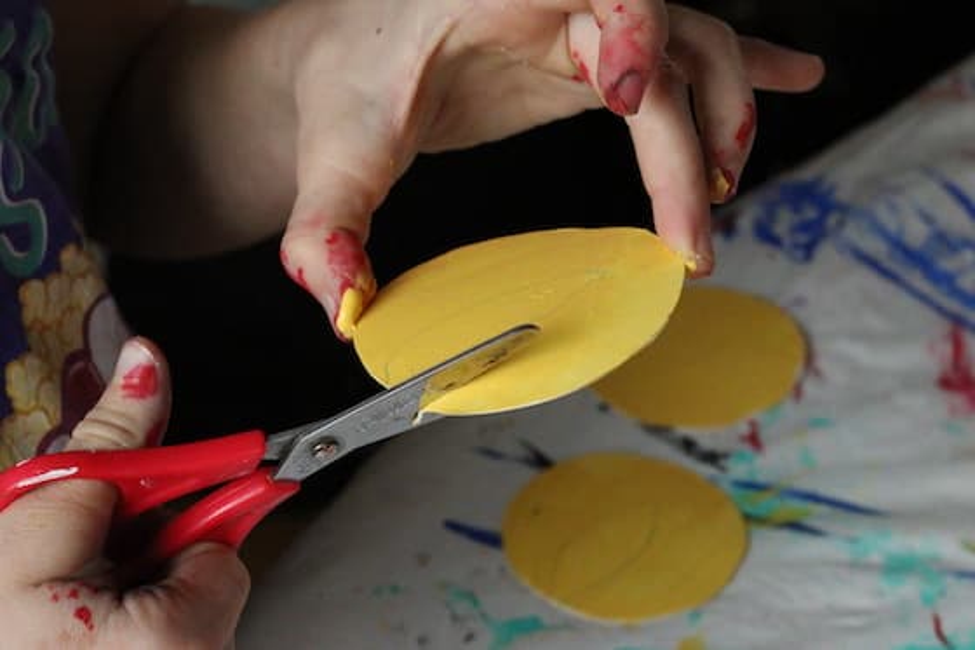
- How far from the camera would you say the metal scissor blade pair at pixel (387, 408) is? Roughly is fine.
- approximately 397 mm
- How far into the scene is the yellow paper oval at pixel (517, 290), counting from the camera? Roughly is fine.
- approximately 434 mm
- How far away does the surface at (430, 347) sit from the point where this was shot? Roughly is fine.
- approximately 420 mm
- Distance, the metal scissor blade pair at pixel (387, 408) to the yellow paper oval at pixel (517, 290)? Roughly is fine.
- approximately 54 mm
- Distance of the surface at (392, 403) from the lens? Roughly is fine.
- approximately 396 mm
